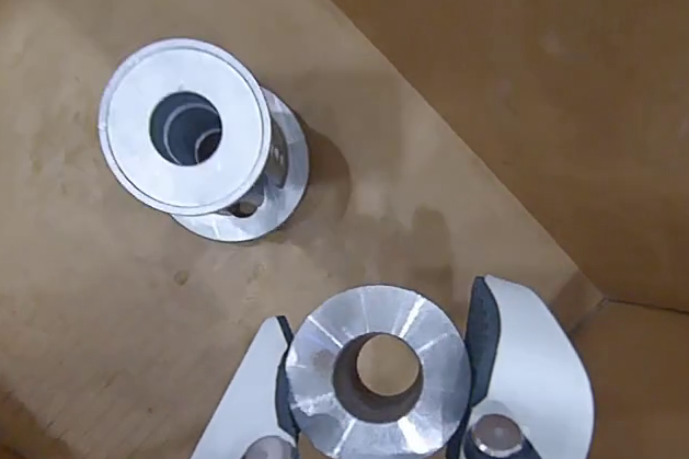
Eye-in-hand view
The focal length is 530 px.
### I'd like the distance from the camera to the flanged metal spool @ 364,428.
The range from the camera to the flanged metal spool @ 364,428 is 10.4cm.

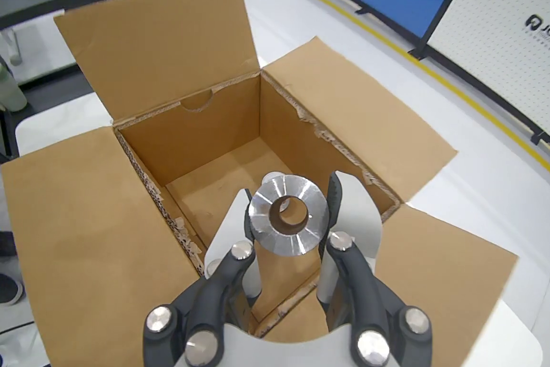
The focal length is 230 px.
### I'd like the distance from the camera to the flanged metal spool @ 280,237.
The range from the camera to the flanged metal spool @ 280,237 is 10.3cm.

